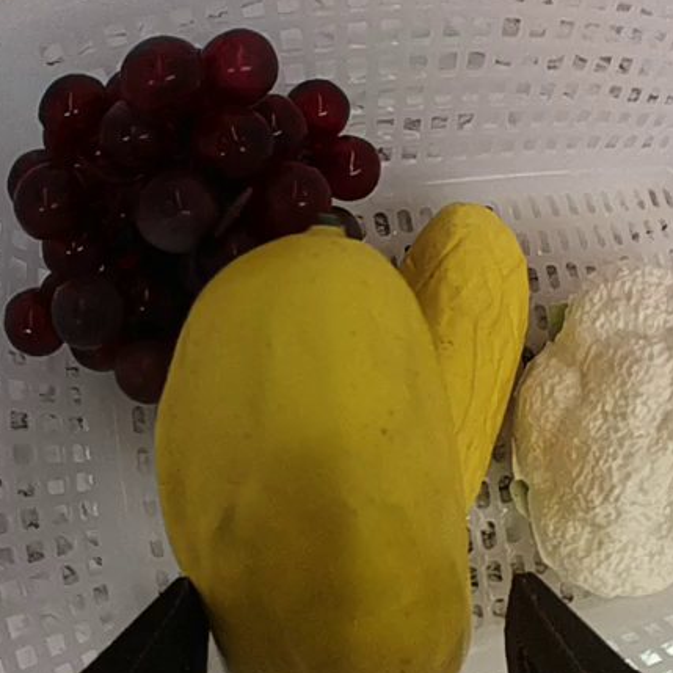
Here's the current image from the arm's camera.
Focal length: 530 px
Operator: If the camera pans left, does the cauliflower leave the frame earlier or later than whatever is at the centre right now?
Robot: Earlier.
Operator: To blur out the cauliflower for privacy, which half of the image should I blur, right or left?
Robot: Right.
